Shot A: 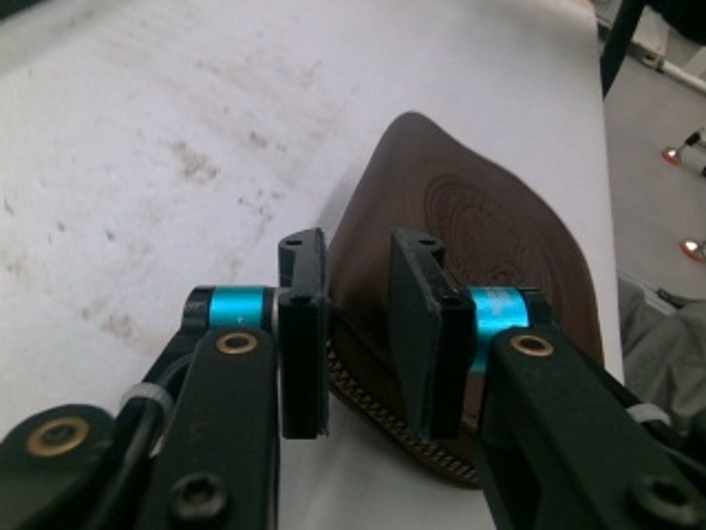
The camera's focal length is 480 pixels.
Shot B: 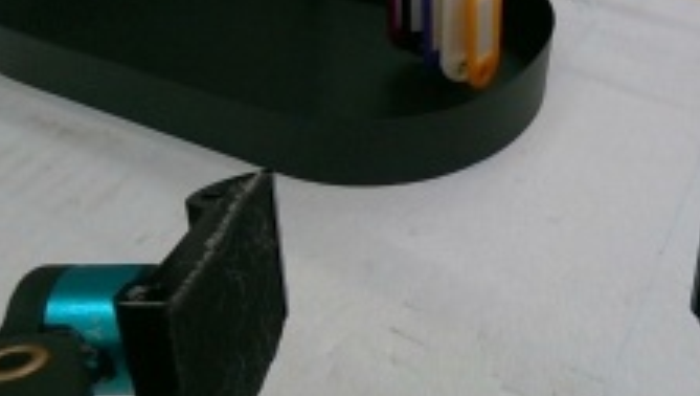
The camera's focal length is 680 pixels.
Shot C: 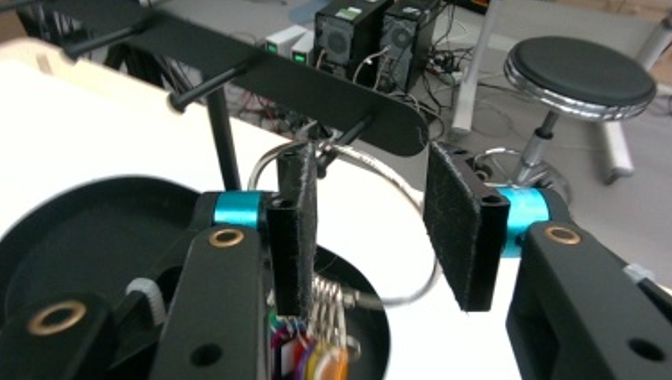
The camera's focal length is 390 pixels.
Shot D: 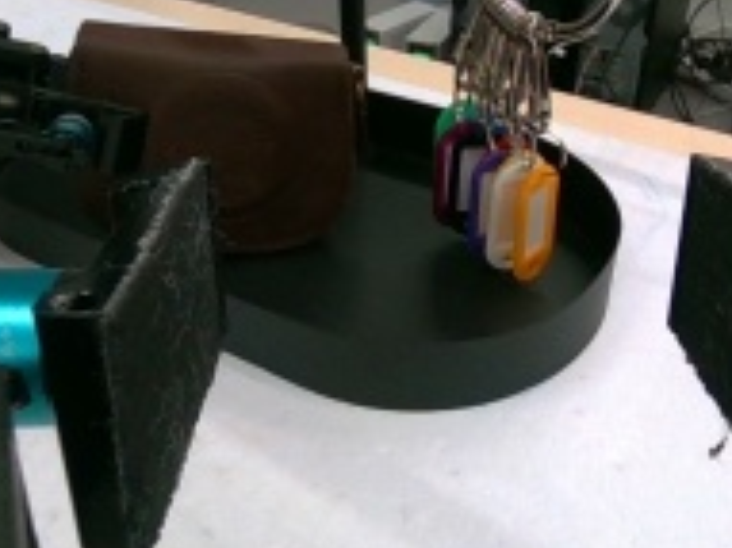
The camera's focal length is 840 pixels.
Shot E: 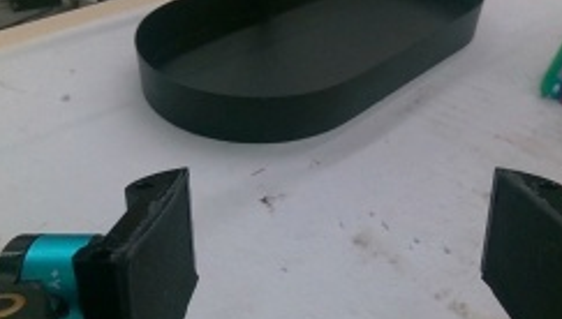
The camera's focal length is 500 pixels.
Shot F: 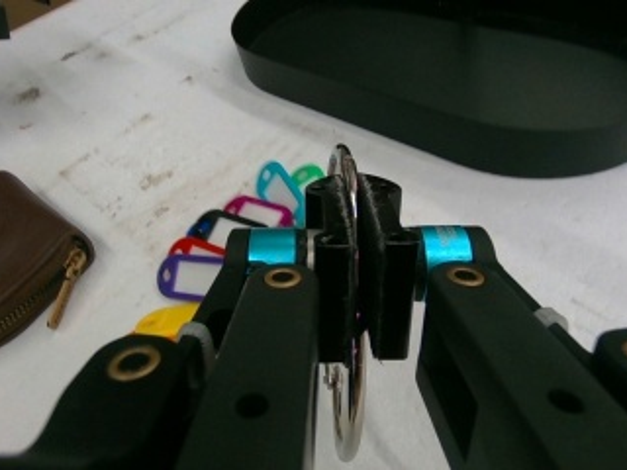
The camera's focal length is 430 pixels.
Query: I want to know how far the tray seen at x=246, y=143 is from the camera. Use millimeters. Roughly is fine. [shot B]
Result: about 264 mm
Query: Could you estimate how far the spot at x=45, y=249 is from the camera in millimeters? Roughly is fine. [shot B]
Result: about 246 mm
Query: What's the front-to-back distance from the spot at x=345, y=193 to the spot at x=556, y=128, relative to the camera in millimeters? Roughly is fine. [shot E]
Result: about 50 mm
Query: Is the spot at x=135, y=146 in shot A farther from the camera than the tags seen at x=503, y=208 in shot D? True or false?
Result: false
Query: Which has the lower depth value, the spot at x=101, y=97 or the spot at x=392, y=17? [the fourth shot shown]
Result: the spot at x=101, y=97
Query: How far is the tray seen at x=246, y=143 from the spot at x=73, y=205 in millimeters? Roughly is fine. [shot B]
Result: about 66 mm
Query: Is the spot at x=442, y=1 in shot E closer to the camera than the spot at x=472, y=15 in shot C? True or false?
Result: true
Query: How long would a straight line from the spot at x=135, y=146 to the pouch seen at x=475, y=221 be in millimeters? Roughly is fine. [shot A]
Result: about 128 mm
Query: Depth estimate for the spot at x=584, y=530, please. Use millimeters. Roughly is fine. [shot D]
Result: about 235 mm
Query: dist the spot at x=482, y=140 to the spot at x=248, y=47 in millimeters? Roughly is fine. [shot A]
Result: about 125 mm
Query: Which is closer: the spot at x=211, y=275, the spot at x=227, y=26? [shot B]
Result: the spot at x=211, y=275
